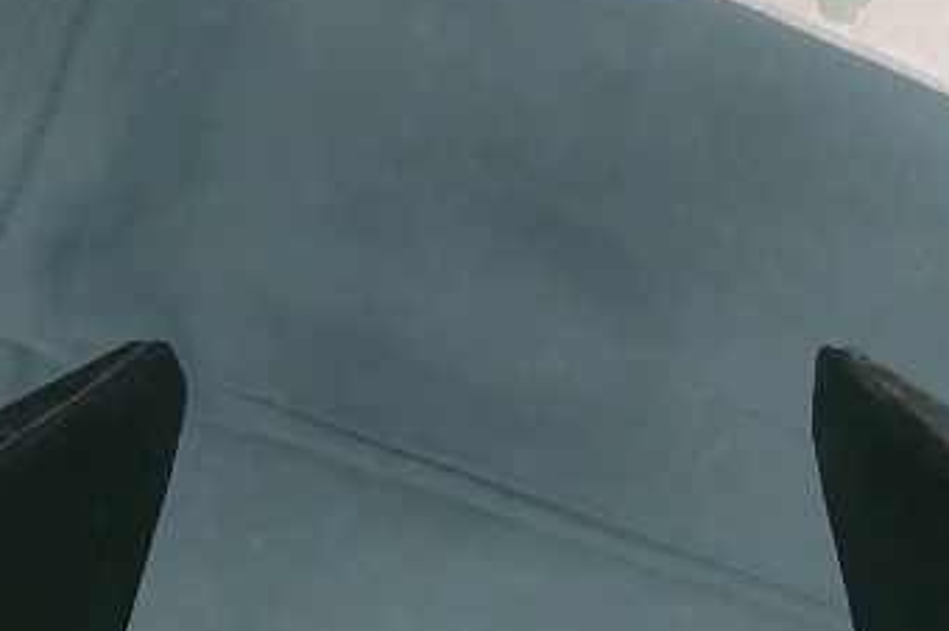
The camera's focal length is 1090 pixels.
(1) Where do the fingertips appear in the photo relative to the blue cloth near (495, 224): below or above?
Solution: below
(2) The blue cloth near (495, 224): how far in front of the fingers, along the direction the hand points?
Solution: 5.4 cm
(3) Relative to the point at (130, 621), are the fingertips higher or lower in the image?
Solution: higher
